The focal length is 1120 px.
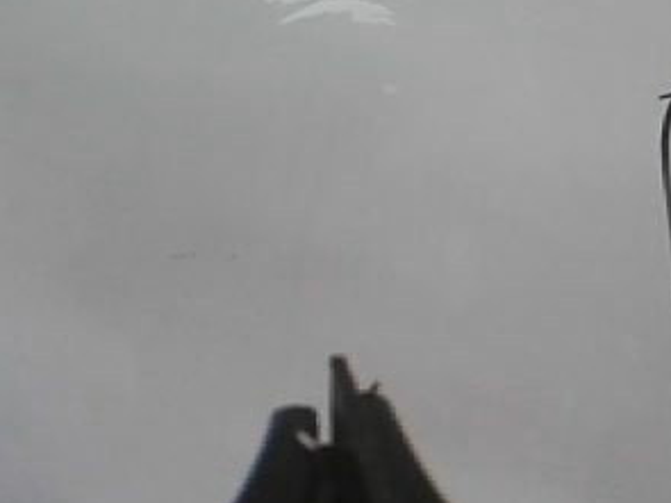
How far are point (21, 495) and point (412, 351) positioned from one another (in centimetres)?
21.2

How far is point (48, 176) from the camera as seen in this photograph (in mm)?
502

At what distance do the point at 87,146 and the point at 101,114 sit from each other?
1.6 centimetres

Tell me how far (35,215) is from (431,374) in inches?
8.01

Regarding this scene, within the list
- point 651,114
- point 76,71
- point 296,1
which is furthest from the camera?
point 76,71

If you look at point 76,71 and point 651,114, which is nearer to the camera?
point 651,114

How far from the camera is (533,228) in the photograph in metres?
0.397

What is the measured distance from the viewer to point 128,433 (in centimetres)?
48.5

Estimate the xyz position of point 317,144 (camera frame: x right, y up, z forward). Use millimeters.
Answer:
(-7, 42, 438)

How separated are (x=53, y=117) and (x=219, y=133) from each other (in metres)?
0.090

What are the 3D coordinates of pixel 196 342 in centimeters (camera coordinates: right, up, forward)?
(-5.8, -3.8, 46.6)

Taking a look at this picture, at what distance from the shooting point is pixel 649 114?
1.238ft

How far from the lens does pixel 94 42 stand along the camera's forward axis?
487 mm

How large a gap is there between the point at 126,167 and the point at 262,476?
0.399m

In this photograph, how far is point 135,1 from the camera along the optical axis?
0.476m

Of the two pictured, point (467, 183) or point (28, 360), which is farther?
point (28, 360)

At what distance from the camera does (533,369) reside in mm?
397

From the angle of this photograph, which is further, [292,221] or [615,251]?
[292,221]

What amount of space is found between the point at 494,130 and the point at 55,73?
20.9cm

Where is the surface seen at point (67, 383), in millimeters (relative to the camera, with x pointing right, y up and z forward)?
(-119, -58, 501)

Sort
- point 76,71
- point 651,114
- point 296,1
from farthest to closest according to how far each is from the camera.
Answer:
1. point 76,71
2. point 296,1
3. point 651,114

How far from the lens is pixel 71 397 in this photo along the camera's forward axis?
1.641ft

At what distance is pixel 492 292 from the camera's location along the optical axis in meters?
0.404
